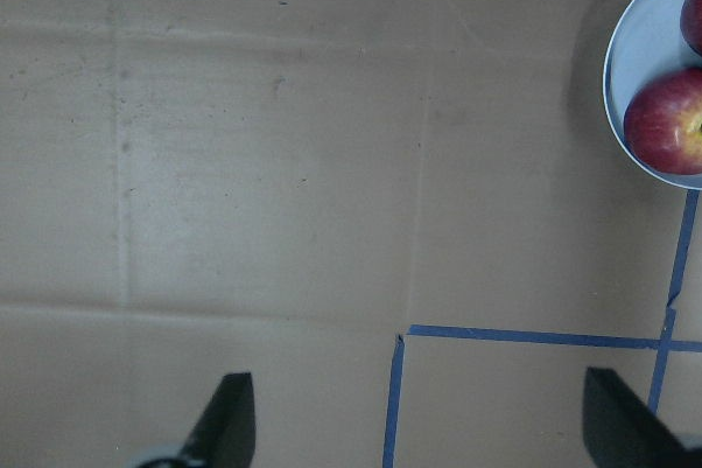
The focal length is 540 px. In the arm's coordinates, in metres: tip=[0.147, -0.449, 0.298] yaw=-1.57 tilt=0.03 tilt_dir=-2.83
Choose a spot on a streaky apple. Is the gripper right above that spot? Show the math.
Streaky apple: at (685, 120)
Where the gripper would land: (390, 212)
Gap right in the picture ≈ 0.205 m
Gap up in the picture ≈ 0.073 m
Picture right, in the arm's axes = (cos(yaw), sin(yaw)) = (cos(-1.57), sin(-1.57)) = (0.001, -1.000)
Picture up, in the arm's axes = (-sin(yaw), cos(yaw)) = (1.000, 0.001)
Move = gap right · picture right + gap up · picture up = 0.205 · (0.001, -1.000) + 0.073 · (1.000, 0.001) = (0.073, -0.205) m
Goal = tip + move = (0.147, -0.449) + (0.073, -0.205) = (0.220, -0.654) m
Length of the move = √(0.073² + (-0.205)²) = 0.218 m
Lined up (within 0.02 m)? 0.218 ≥ 0.02, so no
